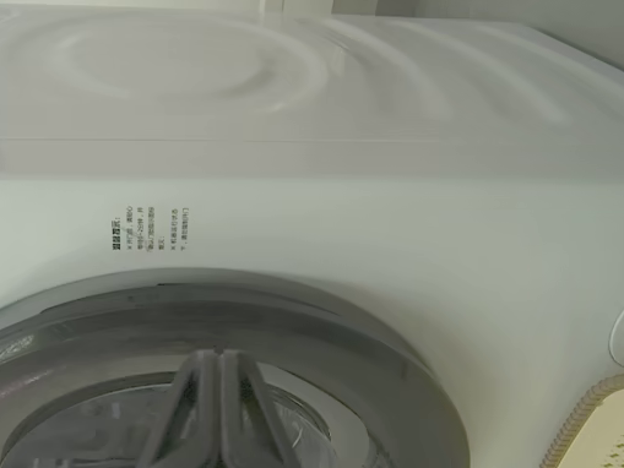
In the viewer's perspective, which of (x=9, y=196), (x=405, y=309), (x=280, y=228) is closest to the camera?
(x=9, y=196)

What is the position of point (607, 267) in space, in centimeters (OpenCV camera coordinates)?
(19.0, 2.3, 43.3)

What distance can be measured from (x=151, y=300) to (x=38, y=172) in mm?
95

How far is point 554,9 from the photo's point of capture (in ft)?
2.41

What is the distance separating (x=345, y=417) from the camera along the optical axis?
16.35 inches

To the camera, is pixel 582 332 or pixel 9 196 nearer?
pixel 9 196

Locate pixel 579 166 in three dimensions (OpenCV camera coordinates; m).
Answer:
(0.160, -0.041, 0.407)

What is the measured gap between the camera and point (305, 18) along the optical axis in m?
0.67

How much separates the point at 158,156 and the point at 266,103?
0.12 meters

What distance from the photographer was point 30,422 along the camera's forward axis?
1.264ft

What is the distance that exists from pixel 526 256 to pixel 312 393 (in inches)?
6.39

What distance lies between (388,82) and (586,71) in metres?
0.21

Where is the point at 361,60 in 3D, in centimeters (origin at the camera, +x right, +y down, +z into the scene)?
(3.9, -15.3, 55.6)

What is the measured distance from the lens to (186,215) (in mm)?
336

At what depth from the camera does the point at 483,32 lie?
0.71m

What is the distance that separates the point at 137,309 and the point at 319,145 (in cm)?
15.0

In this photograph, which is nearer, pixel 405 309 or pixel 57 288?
pixel 57 288

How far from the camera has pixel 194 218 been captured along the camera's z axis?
0.34m

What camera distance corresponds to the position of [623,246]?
42.6 cm

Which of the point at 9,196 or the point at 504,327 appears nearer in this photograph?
the point at 9,196

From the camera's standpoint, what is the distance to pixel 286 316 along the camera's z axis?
13.77 inches

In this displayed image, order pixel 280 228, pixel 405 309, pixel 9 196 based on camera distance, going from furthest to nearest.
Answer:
pixel 405 309, pixel 280 228, pixel 9 196

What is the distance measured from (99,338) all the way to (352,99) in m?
0.25
